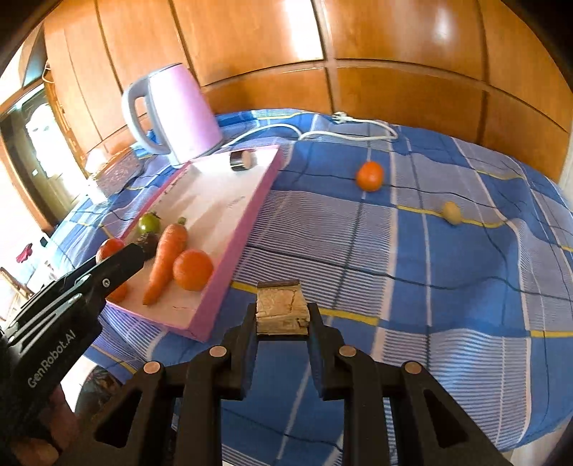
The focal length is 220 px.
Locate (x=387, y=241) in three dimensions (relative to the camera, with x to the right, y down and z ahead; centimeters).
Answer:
(10.5, -0.8, 20.0)

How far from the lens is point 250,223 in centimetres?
23.1

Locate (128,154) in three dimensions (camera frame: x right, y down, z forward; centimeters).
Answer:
(-44.0, -27.5, 47.4)

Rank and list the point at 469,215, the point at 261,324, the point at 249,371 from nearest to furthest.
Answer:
1. the point at 249,371
2. the point at 261,324
3. the point at 469,215

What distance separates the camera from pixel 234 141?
448 millimetres

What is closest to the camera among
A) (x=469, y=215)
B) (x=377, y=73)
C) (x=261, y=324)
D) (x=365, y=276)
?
(x=261, y=324)

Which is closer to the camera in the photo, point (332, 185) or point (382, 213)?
point (382, 213)

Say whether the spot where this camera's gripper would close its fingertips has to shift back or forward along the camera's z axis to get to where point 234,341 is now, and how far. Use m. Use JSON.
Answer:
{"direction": "back", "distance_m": 0.044}

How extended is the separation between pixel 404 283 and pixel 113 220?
494mm

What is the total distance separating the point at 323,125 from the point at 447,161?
10.62 inches

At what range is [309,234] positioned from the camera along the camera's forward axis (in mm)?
227

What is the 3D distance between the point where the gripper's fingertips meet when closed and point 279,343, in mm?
39

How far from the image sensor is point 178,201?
1.062 ft

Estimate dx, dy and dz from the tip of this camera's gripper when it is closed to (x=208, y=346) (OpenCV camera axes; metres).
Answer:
(-0.058, 0.039, 0.026)

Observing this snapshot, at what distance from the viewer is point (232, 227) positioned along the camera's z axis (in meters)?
0.249

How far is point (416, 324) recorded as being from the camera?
138 mm

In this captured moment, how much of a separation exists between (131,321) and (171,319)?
0.184 ft

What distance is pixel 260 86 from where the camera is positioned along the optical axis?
0.448m

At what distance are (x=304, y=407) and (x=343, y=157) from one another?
1.071 ft

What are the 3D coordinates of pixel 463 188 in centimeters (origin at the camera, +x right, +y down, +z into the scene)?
(27.2, -9.3, 23.5)

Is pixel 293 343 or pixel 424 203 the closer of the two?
pixel 293 343

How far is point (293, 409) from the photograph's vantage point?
116mm

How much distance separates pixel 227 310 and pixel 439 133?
53.6 centimetres

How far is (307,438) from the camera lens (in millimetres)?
103

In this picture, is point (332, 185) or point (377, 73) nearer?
point (332, 185)

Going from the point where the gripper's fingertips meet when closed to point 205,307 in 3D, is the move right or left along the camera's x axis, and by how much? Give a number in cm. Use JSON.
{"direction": "left", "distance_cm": 5.9}

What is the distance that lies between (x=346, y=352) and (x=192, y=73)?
28.52 inches
